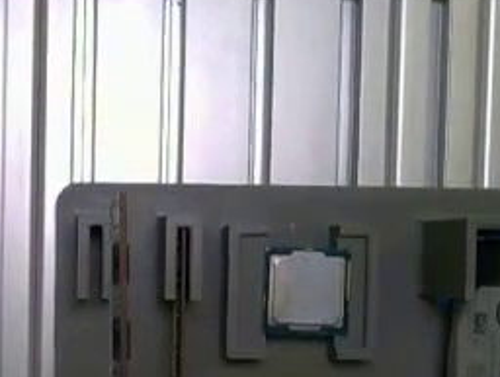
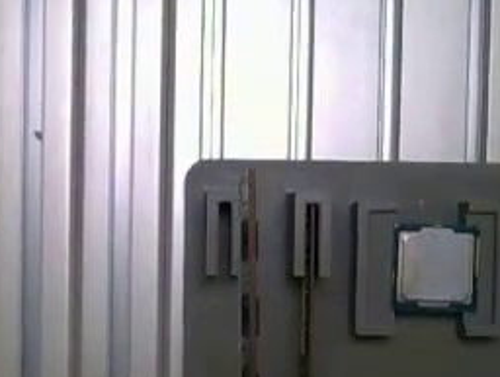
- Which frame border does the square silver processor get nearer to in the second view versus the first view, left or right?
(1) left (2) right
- 2
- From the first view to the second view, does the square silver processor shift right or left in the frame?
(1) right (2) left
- 1
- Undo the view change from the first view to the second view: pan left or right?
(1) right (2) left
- 1
